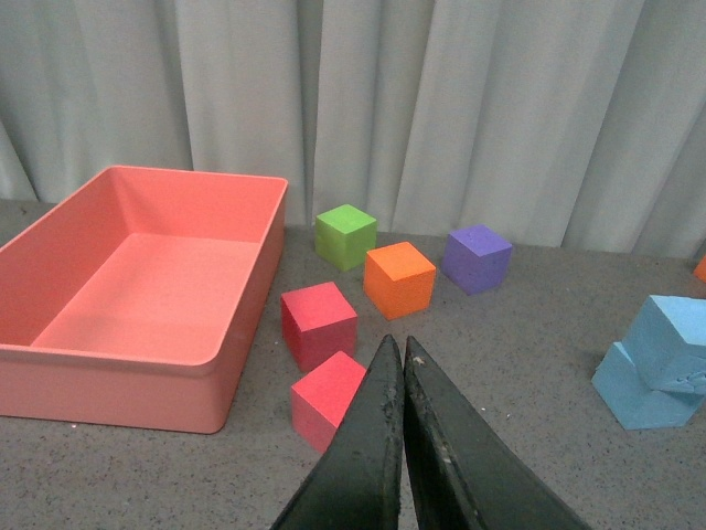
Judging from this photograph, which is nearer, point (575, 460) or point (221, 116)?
point (575, 460)

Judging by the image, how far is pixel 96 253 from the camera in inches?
21.89

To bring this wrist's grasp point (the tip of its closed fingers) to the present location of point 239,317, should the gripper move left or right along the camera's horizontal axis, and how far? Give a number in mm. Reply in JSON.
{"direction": "left", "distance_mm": 108}

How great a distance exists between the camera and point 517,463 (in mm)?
64

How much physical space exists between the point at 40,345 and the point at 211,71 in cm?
38.2

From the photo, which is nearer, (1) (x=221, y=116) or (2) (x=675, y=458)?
(2) (x=675, y=458)

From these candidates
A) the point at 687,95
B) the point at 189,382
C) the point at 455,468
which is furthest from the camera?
the point at 687,95

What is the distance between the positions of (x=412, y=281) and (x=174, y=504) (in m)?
0.31

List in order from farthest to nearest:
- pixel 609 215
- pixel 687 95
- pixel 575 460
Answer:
1. pixel 609 215
2. pixel 687 95
3. pixel 575 460

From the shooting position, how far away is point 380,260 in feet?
1.68

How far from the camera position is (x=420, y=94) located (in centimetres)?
55.4

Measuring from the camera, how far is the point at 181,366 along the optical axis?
0.31 m

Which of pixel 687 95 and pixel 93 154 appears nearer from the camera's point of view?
pixel 687 95

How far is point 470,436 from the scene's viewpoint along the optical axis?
6.8cm

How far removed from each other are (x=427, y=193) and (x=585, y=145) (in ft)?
0.72

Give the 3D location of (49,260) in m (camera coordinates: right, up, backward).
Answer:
(-0.327, 0.012, -0.471)

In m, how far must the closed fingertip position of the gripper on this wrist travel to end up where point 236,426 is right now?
0.33

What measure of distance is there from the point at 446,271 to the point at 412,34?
11.97 inches

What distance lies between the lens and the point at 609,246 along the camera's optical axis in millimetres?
679

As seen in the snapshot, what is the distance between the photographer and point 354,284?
0.57 meters

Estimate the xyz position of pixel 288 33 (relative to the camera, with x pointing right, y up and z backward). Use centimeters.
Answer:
(-7.8, 29.2, -53.8)

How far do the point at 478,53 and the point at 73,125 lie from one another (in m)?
0.57

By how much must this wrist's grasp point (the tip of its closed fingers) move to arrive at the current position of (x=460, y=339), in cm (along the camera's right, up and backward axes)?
(11.3, -5.9, -39.7)

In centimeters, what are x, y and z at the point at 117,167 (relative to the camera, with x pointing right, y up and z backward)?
(-31.2, 13.9, -58.2)

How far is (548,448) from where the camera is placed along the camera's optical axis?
388mm

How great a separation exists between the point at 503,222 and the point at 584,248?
14.7 centimetres

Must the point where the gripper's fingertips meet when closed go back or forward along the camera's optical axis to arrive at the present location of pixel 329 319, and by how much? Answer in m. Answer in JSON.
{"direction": "forward", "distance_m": 0.322}
